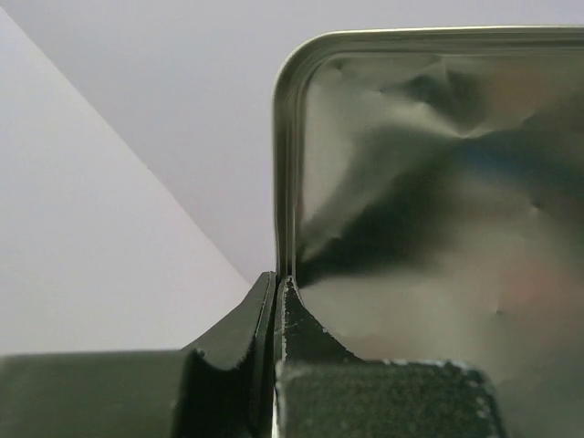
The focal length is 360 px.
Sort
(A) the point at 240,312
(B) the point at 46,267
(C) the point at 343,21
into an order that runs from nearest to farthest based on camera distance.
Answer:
1. (A) the point at 240,312
2. (B) the point at 46,267
3. (C) the point at 343,21

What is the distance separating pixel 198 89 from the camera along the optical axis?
0.538m

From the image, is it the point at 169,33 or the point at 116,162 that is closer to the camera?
the point at 169,33

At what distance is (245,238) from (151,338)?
26.9 centimetres

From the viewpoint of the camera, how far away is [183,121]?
571 millimetres

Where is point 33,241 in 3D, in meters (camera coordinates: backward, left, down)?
(-0.410, 0.308, 0.022)

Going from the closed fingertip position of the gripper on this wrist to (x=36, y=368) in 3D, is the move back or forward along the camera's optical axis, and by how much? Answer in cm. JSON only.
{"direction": "back", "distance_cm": 11.6}

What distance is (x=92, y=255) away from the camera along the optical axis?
470mm

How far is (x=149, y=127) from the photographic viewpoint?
581 mm

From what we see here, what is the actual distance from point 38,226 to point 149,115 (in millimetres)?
241

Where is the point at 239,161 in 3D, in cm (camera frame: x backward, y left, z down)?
(-60.8, 10.0, -10.4)

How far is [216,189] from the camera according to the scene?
0.645m

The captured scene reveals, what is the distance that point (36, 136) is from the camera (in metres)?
0.461

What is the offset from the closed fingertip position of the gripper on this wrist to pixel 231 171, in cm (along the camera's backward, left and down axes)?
(-47.2, 10.8, -11.3)

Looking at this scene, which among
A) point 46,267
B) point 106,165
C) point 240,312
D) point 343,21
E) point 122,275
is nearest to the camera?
point 240,312

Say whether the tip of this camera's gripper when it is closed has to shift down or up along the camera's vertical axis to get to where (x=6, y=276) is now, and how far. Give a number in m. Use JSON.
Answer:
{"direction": "down", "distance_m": 0.033}

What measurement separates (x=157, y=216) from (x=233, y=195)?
0.136m

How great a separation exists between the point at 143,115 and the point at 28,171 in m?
0.192

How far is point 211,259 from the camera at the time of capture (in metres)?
0.700

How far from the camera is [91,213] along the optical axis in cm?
49.3

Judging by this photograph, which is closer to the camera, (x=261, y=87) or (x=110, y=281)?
(x=110, y=281)

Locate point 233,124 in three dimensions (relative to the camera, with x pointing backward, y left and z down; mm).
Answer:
(-568, 104, -156)

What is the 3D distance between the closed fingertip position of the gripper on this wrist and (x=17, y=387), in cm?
11.9

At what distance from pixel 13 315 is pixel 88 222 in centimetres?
15.5

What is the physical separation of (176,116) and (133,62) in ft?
0.310

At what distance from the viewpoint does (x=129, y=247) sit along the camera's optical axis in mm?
530

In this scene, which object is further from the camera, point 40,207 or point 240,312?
point 40,207
